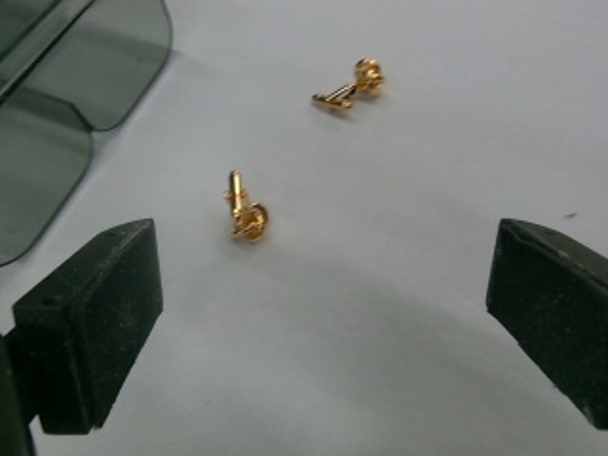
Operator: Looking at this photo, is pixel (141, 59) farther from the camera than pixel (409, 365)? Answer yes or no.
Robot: yes
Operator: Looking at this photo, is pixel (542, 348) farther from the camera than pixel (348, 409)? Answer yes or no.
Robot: no
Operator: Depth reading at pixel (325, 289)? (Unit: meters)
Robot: 0.14 m
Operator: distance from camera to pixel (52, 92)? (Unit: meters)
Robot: 0.13 m
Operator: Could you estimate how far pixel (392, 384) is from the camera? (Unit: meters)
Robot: 0.12 m
